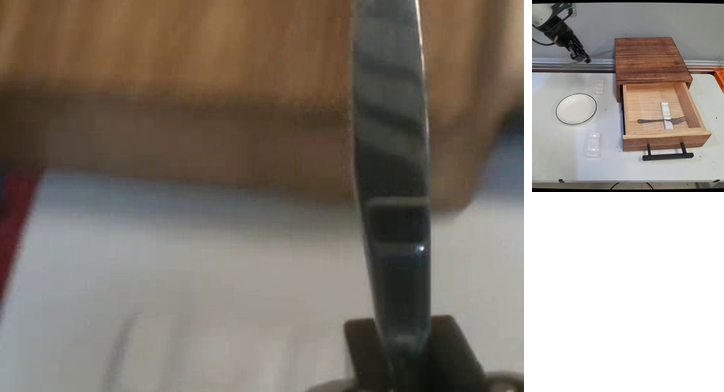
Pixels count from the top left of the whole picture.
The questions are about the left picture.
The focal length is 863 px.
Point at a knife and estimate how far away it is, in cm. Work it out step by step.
Location: (387, 152)
Edge pixels: (355, 158), (430, 153)
Apparent span = sqrt((430 - 355)^2 + (158 - 153)^2) = 75 px
Actual span ≈ 1.4 cm
Depth = focal length * actual span / apparent span = 863 * 1.4 / 75 = 16.1 cm
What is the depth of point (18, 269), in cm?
46.7
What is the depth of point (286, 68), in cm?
35.3
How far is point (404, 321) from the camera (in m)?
0.169
